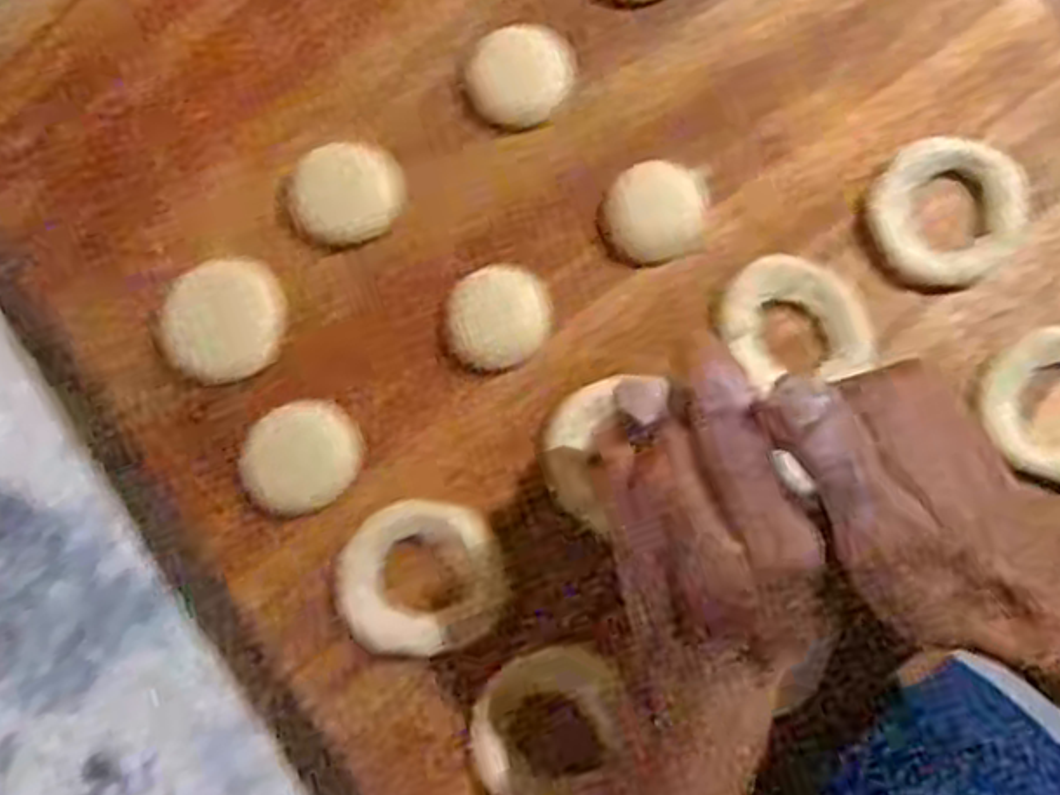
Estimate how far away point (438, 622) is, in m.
0.46
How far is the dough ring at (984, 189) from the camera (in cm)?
47.9
